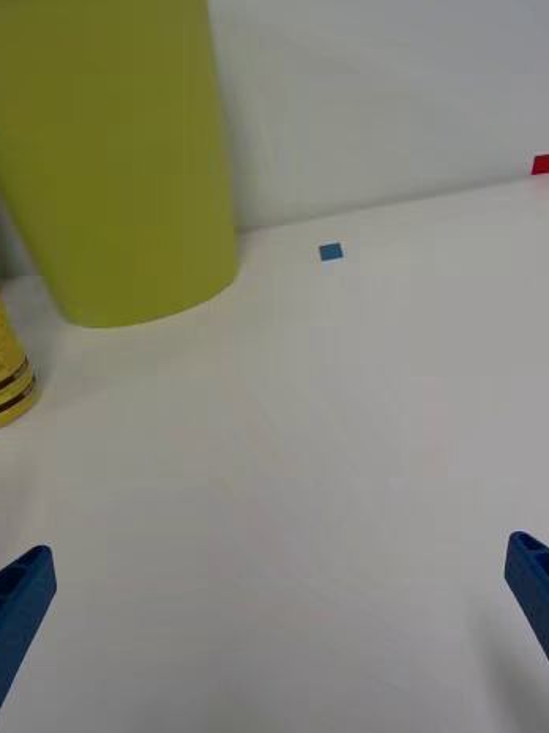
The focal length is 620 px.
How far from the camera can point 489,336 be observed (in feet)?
1.185

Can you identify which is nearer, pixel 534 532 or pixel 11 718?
pixel 11 718

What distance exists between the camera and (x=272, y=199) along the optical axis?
608 mm

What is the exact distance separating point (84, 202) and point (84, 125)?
5.0cm

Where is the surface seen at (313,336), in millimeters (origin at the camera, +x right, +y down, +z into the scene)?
(25, -19, 400)

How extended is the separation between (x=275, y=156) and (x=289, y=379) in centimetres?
30.7

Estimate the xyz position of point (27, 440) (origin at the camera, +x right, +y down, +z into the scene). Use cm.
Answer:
(-14.1, 4.2, 35.4)

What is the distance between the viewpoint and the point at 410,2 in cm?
52.8

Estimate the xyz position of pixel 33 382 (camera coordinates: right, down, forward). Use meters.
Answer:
(-0.151, 0.010, 0.390)

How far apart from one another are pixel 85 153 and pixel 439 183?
356 mm

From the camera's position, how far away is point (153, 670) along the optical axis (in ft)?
0.692

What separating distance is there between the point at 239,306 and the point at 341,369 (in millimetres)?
132

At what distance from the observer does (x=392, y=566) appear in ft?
0.758

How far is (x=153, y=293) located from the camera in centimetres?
45.8

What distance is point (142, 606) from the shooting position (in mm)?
236

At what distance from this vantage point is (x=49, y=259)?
456mm

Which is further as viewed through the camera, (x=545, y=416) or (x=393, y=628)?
(x=545, y=416)

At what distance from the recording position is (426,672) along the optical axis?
0.193m

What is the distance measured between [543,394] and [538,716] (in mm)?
166

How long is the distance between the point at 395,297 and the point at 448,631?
10.47 inches

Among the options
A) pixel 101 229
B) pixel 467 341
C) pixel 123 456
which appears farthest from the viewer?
pixel 101 229

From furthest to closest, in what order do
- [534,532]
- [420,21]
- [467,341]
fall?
[420,21] → [467,341] → [534,532]

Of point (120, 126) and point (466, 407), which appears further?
point (120, 126)
